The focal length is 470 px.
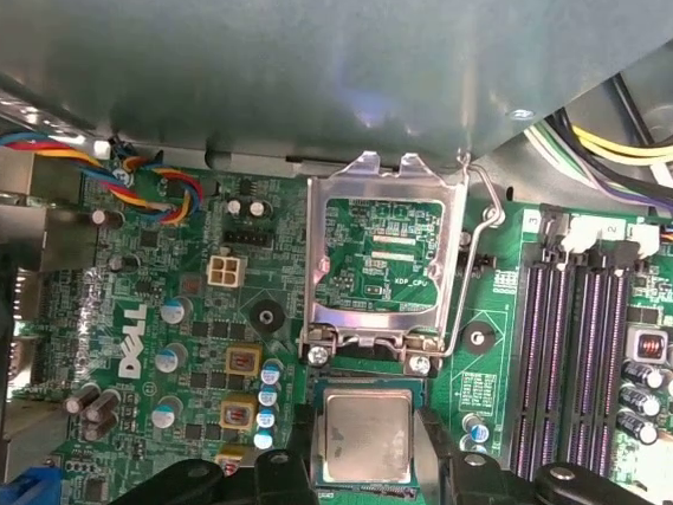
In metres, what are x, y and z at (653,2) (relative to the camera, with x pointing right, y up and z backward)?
(0.036, 0.028, -0.052)

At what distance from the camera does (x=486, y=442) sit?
0.544 ft

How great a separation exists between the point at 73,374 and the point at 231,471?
6.5 centimetres

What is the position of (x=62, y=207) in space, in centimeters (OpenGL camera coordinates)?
(-8.6, 1.4, -14.6)

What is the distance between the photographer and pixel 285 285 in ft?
0.54

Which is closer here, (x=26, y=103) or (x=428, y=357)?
(x=26, y=103)

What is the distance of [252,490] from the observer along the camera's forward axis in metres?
0.10

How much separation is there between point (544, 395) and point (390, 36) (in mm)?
139

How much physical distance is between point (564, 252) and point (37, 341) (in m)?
0.18

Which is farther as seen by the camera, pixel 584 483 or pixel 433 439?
pixel 433 439

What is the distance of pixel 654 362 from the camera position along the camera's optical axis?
0.524 ft

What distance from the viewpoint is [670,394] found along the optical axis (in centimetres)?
16.0

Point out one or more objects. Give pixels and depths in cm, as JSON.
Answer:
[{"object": "green motherboard", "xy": [194, 349], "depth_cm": 16.4}, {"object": "cpu", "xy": [367, 434], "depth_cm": 15.8}]

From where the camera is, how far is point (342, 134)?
0.427 ft

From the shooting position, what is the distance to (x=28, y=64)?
0.10m

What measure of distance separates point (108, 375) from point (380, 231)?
10.8 centimetres

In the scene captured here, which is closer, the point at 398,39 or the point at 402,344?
the point at 398,39

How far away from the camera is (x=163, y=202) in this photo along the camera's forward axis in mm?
161
